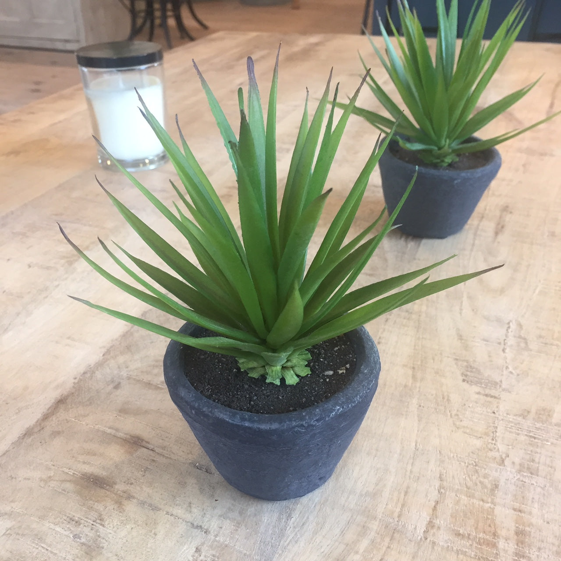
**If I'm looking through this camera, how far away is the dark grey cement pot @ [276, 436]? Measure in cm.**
39.4 centimetres from the camera.

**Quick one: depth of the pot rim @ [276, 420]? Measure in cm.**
Approximately 39.4 centimetres.

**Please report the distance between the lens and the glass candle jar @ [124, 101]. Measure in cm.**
I'd estimate 77.2 centimetres.

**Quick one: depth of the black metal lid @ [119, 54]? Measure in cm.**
I'd say 76.8 centimetres.

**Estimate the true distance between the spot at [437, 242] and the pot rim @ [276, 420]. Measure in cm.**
Around 33.6 centimetres, point to point.

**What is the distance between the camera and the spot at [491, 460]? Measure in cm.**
46.5 centimetres, roughly.

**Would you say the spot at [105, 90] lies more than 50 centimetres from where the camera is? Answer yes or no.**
yes

